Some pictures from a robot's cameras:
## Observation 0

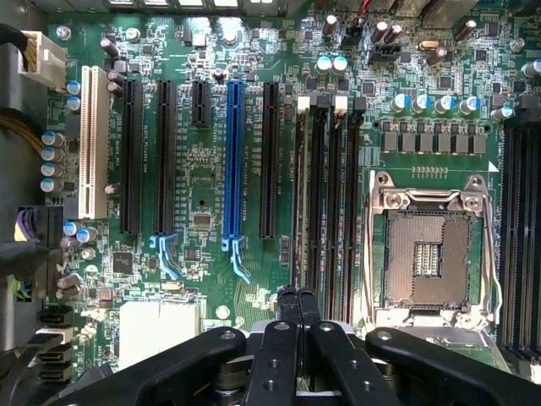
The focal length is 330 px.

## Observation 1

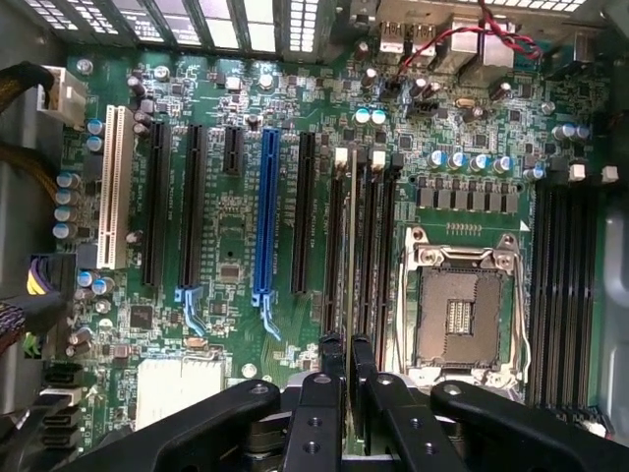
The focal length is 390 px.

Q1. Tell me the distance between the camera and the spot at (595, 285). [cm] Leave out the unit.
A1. 23.3

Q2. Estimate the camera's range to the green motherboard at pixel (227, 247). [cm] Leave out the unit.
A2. 21.9

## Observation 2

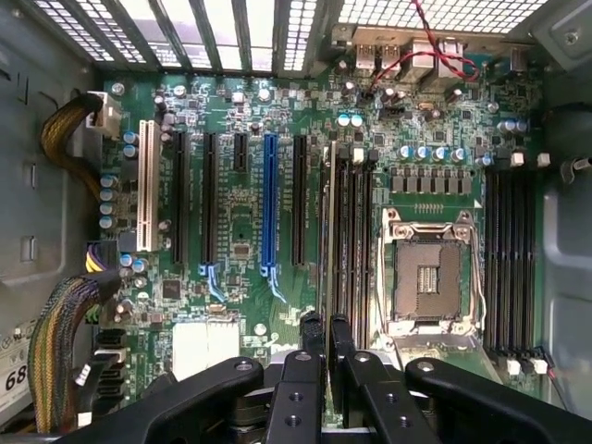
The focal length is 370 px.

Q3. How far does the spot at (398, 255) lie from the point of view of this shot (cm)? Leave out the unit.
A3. 26.1

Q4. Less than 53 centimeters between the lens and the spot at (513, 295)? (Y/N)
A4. Y

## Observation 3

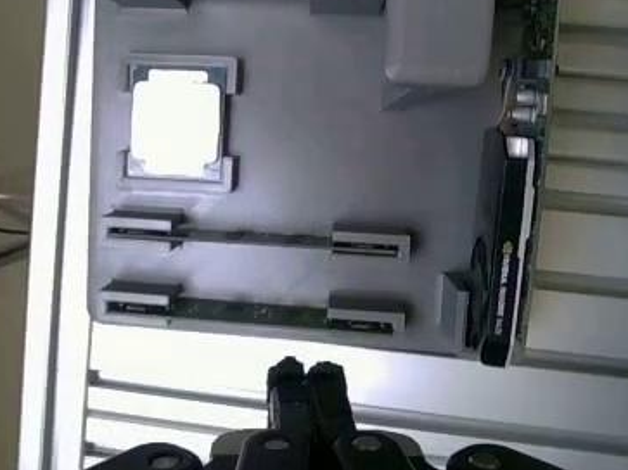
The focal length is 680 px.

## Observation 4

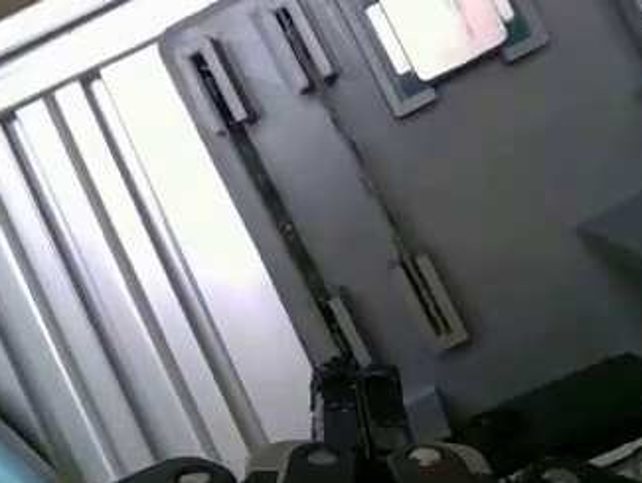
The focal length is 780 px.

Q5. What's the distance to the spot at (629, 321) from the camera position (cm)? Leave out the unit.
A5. 31.0

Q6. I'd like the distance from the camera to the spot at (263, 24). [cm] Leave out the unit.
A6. 30.4

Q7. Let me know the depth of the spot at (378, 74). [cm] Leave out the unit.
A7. 29.6

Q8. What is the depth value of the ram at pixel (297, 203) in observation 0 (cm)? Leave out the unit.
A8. 19.7

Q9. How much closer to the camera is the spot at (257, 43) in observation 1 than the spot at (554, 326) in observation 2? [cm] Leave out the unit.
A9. 5.5

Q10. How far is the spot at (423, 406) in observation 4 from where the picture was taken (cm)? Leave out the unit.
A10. 30.9

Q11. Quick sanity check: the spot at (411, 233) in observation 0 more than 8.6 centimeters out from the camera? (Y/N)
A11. Y

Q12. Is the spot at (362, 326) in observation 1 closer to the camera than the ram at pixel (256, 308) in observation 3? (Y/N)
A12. Y

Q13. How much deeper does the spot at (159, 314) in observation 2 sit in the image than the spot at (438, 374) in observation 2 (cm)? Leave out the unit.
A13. 15.0

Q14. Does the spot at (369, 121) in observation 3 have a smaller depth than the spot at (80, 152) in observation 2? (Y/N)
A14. N

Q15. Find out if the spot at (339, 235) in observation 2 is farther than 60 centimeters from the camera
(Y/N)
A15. N

